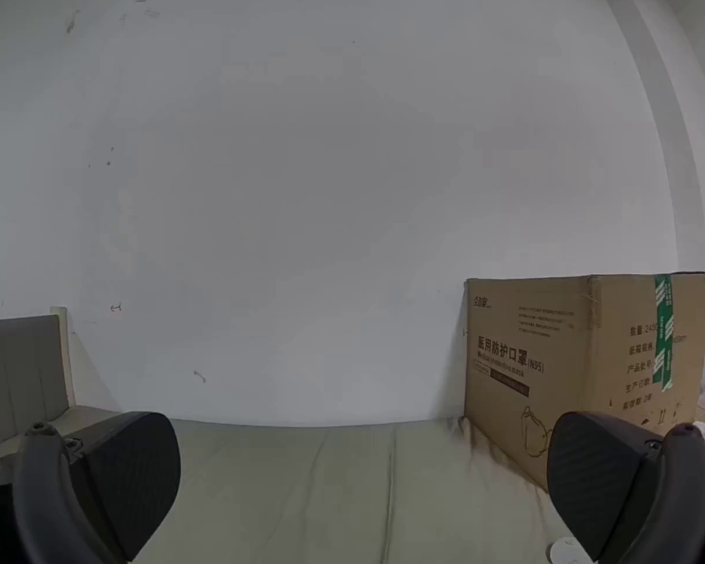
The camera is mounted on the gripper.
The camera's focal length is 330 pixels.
Along the camera's viewing axis, point (298, 176) is 1066 mm out.
From where the picture was taken, point (383, 348) is about 1086 mm away.
The distance between the camera and point (613, 317) comes out to 518 mm.
The depth at point (262, 24) is 1055 mm.
Point (365, 432) sits 1009 mm from the camera.
Measured point to point, point (383, 348) and point (328, 292) are 261 mm apart.
